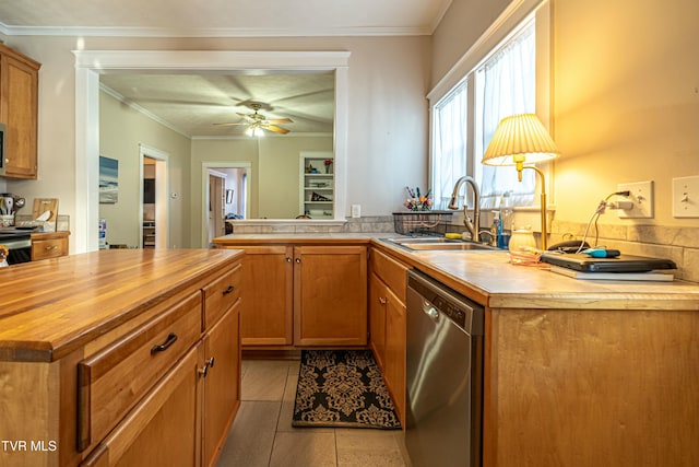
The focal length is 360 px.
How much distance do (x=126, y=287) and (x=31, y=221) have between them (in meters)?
3.08

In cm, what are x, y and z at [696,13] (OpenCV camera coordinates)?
(86, -55, 90)

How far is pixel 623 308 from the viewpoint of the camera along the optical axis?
757 millimetres

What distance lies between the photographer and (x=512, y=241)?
4.50ft

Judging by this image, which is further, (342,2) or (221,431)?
(342,2)

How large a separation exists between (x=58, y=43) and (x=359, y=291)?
10.7 feet

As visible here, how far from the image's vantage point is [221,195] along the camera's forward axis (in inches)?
335

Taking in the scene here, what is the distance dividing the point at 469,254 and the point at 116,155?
498 centimetres

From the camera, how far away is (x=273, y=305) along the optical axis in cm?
248

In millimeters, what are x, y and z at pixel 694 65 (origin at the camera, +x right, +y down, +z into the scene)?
(864, -422, 901)

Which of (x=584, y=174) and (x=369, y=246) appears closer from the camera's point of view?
(x=584, y=174)

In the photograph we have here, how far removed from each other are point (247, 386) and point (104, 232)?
3.46 m

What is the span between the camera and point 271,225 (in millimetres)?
3049

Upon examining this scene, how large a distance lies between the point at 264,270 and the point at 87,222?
1801 mm

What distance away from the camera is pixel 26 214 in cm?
308

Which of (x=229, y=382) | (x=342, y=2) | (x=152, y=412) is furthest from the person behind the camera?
(x=342, y=2)

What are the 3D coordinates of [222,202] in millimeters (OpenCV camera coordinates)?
(-3022, -726, 8539)

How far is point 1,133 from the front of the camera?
2.79 metres

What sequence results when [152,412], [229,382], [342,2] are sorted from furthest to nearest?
[342,2] > [229,382] > [152,412]

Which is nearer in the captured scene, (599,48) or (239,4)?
(599,48)

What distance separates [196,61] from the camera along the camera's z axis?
2.99 metres

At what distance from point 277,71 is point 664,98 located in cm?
275

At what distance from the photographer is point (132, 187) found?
5.20 metres
